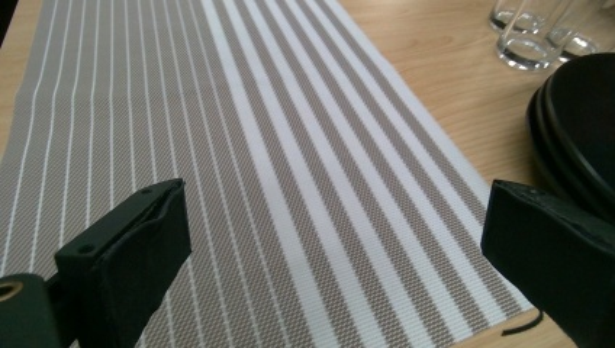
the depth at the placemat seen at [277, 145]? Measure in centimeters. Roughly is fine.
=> 23 centimeters
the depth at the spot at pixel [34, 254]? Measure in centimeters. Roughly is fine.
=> 17 centimeters
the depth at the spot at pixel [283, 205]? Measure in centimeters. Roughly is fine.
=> 20 centimeters
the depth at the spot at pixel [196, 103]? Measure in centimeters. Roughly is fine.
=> 24 centimeters
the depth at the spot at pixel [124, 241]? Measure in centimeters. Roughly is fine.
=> 6 centimeters
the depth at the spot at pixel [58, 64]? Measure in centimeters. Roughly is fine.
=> 26 centimeters
